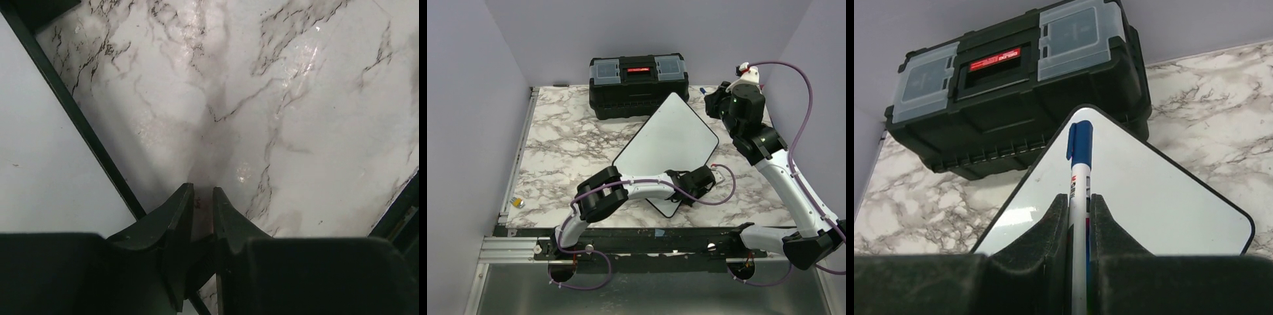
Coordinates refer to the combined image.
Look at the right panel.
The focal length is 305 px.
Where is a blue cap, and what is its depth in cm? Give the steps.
Pixel: (1079, 157)
Edges: (1067, 143), (1092, 144)
Span in pixels = √((1092 - 1067)² + (144 - 143)²) = 25 px
Actual span ≈ 1.4 cm
Depth = focal length × actual span / span in pixels = 305 × 1.4 / 25 = 17.1 cm
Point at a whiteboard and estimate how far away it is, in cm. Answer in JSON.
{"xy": [1154, 200], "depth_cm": 38.3}
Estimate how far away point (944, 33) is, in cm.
58.0
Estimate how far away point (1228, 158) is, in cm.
49.7
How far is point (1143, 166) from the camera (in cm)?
38.4
